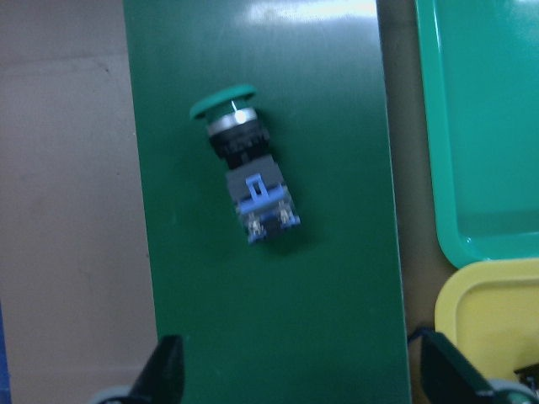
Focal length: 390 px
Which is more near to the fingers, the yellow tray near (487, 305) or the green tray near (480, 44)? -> the yellow tray
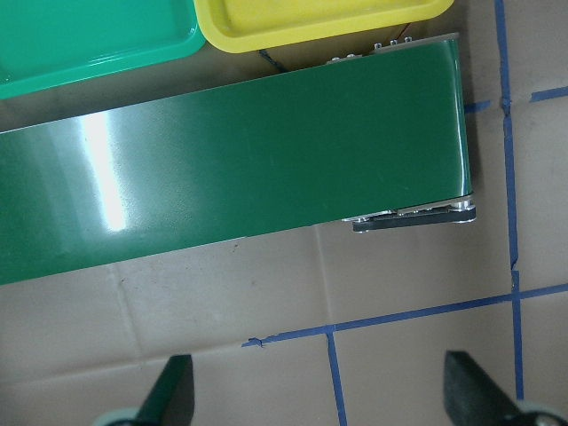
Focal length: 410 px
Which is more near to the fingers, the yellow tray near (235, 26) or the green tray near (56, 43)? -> the yellow tray
